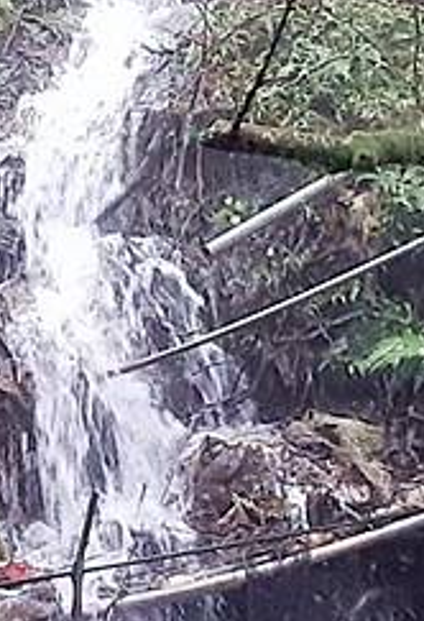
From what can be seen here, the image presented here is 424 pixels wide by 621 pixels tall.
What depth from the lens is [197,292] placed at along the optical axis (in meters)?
5.70

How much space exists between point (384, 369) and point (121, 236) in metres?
1.44

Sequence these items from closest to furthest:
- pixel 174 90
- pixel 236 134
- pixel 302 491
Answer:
1. pixel 236 134
2. pixel 302 491
3. pixel 174 90

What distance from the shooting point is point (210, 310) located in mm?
5652

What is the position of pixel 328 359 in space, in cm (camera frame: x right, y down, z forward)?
(36, 15, 524)

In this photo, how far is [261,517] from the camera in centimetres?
480

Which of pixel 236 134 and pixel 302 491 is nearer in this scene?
pixel 236 134

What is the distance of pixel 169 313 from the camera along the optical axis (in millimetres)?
5759

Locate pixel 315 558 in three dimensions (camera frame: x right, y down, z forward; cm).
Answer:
(27, 65, 444)

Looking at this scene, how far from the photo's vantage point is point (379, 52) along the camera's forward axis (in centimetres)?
518

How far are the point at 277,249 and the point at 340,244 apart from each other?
1.13ft

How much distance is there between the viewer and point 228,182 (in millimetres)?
5232

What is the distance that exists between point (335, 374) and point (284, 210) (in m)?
1.37

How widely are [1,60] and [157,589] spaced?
305 centimetres

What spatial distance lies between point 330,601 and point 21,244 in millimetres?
2129

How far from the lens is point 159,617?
456 centimetres

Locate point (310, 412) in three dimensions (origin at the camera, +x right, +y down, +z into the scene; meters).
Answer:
(0.31, 0.32, 5.25)

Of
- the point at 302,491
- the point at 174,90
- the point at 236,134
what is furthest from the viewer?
the point at 174,90

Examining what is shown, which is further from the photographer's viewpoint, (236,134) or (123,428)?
(123,428)

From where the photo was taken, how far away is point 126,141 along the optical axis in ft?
20.7

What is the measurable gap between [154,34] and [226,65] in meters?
0.94

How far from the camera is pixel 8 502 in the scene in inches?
205
